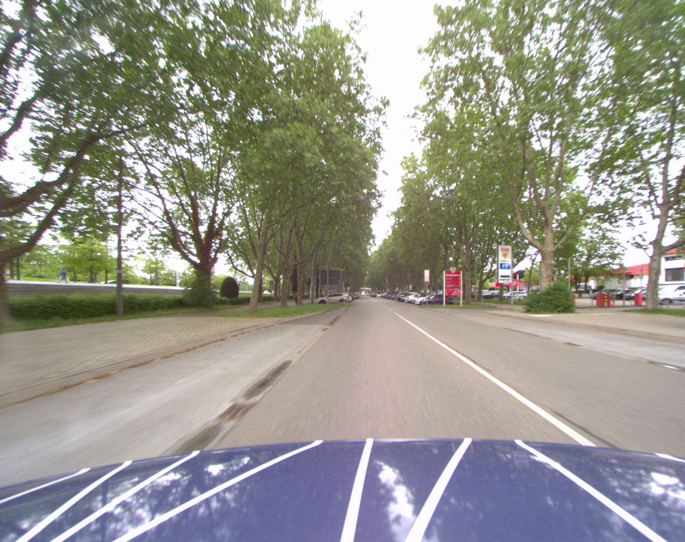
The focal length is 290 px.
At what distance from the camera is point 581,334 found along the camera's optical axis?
10116 mm

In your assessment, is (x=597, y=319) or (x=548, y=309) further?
(x=548, y=309)

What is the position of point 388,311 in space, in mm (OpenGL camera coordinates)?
(3877, -3301, -23238)

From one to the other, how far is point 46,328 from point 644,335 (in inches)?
871

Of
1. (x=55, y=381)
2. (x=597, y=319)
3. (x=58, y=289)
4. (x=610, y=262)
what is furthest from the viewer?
(x=610, y=262)

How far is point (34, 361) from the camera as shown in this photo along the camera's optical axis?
6.85 meters

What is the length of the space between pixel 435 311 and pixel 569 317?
10.1 metres

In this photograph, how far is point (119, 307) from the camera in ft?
57.7

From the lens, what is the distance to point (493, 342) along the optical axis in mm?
8685

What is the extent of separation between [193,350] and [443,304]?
28482mm

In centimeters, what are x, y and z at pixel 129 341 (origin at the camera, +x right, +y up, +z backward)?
(-646, -218, -943)

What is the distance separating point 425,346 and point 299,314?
11514 mm

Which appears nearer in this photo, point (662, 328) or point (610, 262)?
point (662, 328)

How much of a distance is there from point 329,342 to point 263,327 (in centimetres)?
459

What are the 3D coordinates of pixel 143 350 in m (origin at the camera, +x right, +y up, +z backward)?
(-5.16, -2.11, -8.03)

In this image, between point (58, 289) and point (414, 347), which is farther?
point (58, 289)

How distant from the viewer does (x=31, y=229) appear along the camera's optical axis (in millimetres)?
16810

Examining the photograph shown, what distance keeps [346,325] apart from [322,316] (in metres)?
5.71

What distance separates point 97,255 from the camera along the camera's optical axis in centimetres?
4200

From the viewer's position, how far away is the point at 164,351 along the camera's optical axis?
779 centimetres

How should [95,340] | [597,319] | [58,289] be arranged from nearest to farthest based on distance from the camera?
[95,340] → [597,319] → [58,289]

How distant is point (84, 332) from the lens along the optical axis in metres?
11.8

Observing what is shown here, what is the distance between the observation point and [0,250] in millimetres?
12149
